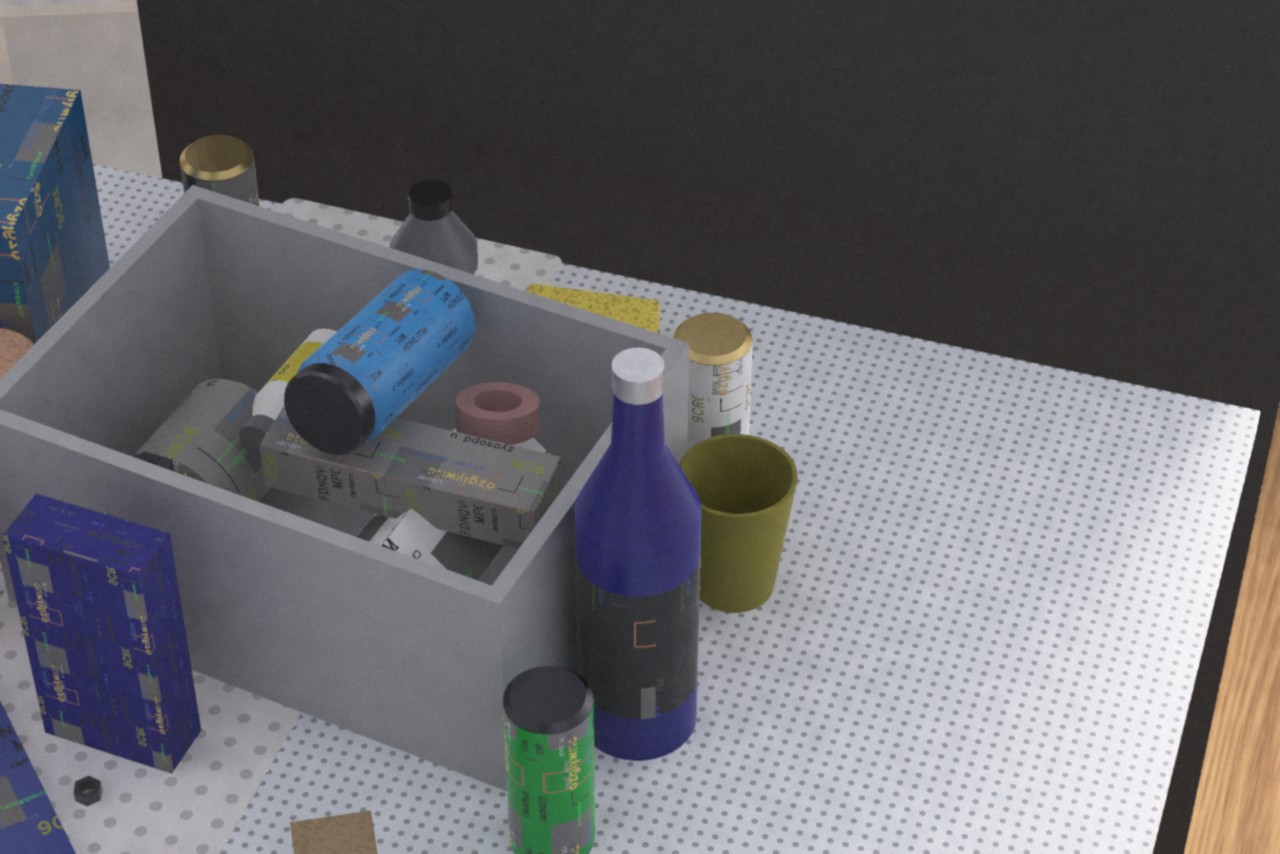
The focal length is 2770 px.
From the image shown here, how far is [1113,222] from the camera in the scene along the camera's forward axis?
209.0cm

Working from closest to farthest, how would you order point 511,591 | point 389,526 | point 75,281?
point 511,591 < point 389,526 < point 75,281

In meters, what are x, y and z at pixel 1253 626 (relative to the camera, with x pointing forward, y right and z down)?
(3.009, 0.666, 0.217)

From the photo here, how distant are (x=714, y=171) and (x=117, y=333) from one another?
53.6 cm

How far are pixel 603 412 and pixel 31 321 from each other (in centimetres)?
39.2

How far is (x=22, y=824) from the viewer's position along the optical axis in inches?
66.84

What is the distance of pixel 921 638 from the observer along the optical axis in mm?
1837

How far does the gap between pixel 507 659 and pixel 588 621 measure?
0.196 ft

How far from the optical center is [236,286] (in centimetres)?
194.7

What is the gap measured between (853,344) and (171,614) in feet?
1.98

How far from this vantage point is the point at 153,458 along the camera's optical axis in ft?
5.94

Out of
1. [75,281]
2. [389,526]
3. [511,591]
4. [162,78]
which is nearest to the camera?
[511,591]

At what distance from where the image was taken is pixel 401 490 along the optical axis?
175.9 cm

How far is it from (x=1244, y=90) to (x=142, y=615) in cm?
87.2

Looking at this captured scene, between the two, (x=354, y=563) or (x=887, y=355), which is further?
(x=887, y=355)

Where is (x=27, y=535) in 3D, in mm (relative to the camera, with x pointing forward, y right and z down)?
(1652, -365, 65)

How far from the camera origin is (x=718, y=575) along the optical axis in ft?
5.99

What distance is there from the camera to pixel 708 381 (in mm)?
1852

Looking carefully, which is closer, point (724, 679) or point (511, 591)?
point (511, 591)

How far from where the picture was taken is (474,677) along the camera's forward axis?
1.68m

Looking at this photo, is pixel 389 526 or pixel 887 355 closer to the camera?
pixel 389 526

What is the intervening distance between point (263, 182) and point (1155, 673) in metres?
0.92

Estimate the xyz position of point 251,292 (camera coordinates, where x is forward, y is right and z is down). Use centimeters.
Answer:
(194.4, -27.2, -9.4)
